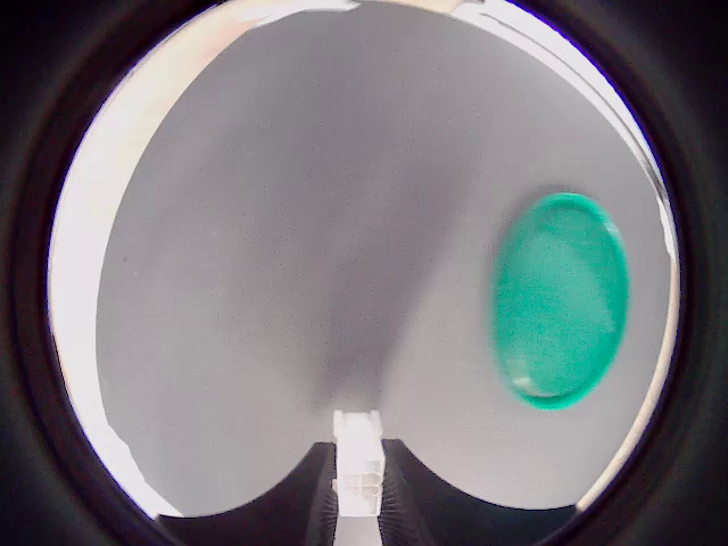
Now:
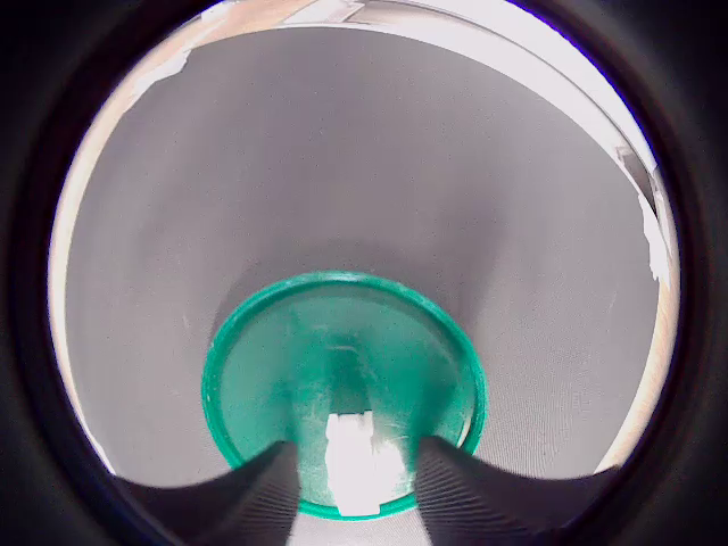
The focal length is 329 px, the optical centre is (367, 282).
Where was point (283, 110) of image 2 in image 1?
[514, 91]
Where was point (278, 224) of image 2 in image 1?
[541, 162]
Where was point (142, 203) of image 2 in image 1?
[386, 104]
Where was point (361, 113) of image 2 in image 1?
[556, 113]
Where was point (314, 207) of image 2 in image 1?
[556, 159]
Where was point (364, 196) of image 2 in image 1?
[574, 162]
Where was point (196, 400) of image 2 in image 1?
[478, 301]
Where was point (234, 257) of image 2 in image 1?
[519, 175]
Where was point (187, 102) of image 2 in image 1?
[404, 43]
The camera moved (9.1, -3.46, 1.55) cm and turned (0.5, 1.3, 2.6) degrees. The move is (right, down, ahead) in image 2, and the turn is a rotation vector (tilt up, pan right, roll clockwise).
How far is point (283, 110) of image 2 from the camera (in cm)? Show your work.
In image 1: (514, 91)
Lens distortion: too large to triangulate
Depth by eye ≈ 8.9 cm
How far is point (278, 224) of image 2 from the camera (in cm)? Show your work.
In image 1: (541, 162)
Lens distortion: too large to triangulate
Depth by eye ≈ 8.7 cm
